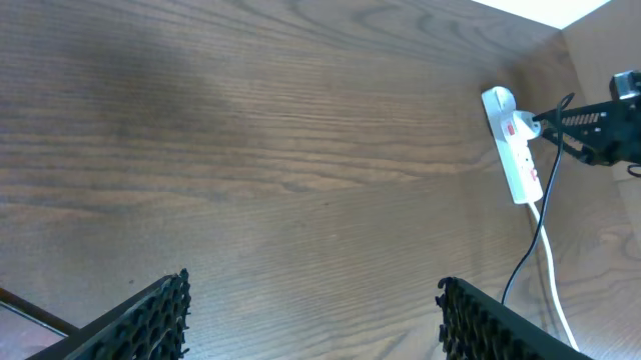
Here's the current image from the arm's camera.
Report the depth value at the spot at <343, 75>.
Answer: The range from the camera to the spot at <343, 75> is 43.2 centimetres.
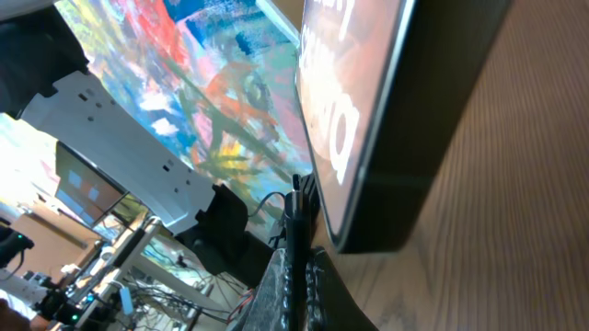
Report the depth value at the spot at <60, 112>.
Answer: The range from the camera to the spot at <60, 112> is 27.8 centimetres.
